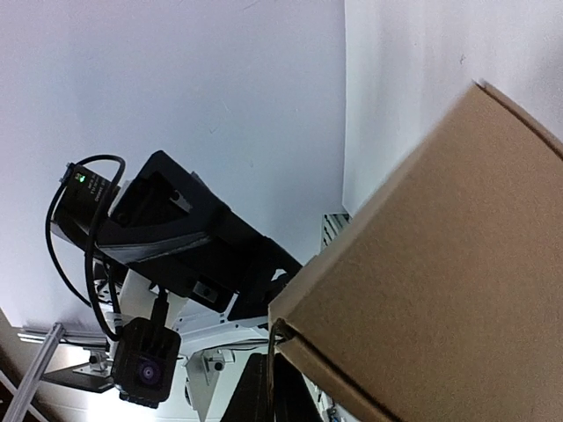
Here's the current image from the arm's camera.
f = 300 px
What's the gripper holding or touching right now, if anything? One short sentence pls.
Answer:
It looks to be touching the edge of a brown cardboard box.
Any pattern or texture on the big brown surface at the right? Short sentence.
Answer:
It has faint parallel ridges running across it, like corrugated cardboard.
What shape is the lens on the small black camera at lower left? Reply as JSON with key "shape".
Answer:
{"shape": "round"}
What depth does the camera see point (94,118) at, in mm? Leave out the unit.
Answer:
457
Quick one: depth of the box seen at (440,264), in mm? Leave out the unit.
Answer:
69
